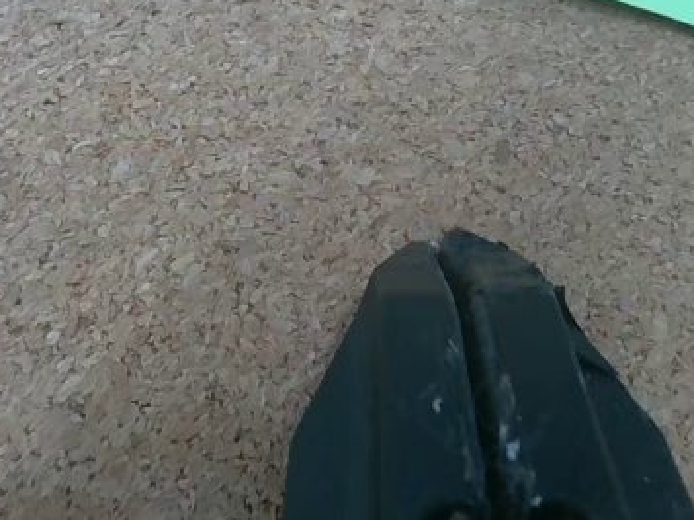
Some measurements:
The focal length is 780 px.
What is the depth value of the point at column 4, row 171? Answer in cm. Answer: About 11.5 cm from the camera.
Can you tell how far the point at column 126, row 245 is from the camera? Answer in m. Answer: I'd estimate 0.109 m.
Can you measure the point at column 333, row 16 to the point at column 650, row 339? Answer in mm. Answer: approx 72 mm
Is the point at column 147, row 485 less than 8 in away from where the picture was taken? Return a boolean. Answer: true
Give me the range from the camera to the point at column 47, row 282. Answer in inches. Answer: That's 4.2 in.
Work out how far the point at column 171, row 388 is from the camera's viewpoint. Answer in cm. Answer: The camera is 10.0 cm from the point at column 171, row 388.
